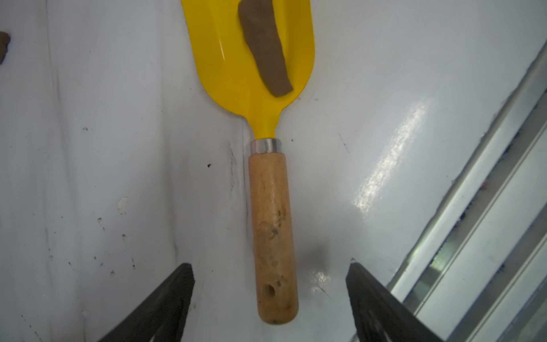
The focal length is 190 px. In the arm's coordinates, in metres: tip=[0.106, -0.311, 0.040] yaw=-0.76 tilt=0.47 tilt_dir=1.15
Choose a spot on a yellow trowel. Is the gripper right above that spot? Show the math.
Yellow trowel: at (273, 225)
Spot straight below the gripper: (271, 275)
Gap right in the image ≈ 0.001 m
Gap up in the image ≈ 0.023 m
Image right, in the arm's axes = (cos(yaw), sin(yaw)) = (cos(-0.76), sin(-0.76)) = (0.725, -0.689)
Image up, in the arm's axes = (-sin(yaw), cos(yaw)) = (0.689, 0.725)
Move = gap right × image right + gap up × image up = 0.001 × (0.725, -0.689) + 0.023 × (0.689, 0.725) = (0.017, 0.016) m
Target = tip + move = (0.106, -0.311) + (0.017, 0.016) = (0.123, -0.295) m
Length of the move = √(0.017² + 0.016²) = 0.023 m
Lined up (within 0.02 m)? 0.023 ≥ 0.02, so no
